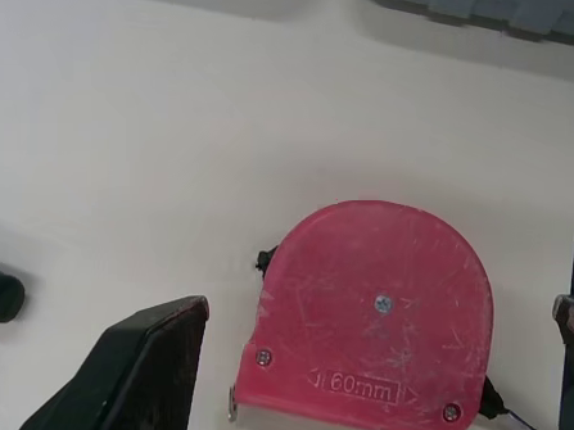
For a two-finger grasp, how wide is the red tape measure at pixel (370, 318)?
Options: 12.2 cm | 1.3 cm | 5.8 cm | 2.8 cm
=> 5.8 cm
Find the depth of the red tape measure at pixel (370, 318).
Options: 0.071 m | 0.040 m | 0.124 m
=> 0.124 m
